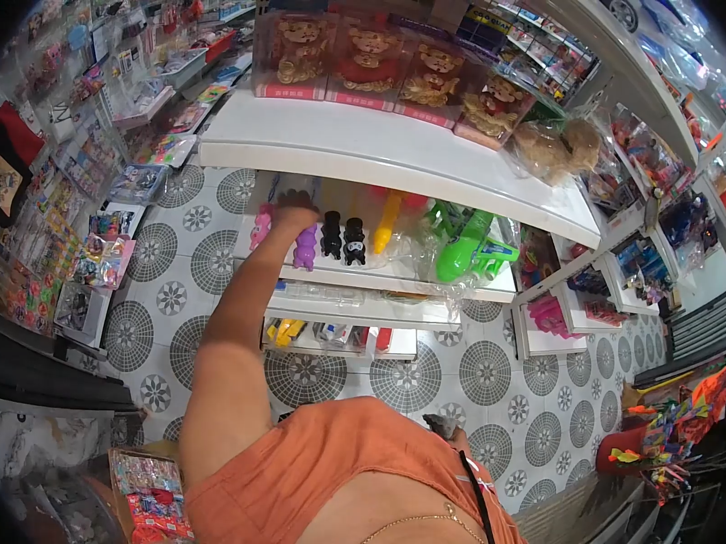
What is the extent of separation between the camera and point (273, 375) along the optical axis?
3.804 feet

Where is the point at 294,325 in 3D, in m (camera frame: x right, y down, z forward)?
(-0.270, 0.209, 1.053)

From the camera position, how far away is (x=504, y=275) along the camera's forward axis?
0.641 m

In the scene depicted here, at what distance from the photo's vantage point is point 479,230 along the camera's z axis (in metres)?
0.578

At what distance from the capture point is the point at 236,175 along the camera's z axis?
1.610m

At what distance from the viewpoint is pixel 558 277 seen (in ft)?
4.127

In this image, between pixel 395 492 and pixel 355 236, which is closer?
pixel 395 492

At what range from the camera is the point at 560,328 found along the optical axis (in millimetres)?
1424

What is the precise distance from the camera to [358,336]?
3.648 feet

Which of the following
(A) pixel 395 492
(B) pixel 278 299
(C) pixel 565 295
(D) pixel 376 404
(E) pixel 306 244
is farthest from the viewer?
(C) pixel 565 295

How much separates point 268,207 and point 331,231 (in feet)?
0.476

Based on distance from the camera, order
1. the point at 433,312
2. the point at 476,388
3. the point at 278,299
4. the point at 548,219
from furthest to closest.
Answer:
the point at 476,388, the point at 433,312, the point at 278,299, the point at 548,219

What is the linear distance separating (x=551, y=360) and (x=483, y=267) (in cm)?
147.0

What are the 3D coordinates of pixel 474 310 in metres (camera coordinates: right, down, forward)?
(0.660, 0.227, 1.544)

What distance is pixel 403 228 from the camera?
63.5cm

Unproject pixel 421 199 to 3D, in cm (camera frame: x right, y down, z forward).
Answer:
(14.5, -18.1, 67.1)

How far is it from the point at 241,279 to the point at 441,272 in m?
0.366

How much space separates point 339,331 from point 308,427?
76.9 cm

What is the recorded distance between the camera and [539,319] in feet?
4.690

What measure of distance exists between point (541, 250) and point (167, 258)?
2.357m

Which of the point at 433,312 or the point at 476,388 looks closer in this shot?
the point at 433,312

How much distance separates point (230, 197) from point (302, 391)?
3.834 feet

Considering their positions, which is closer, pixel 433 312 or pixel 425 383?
pixel 433 312
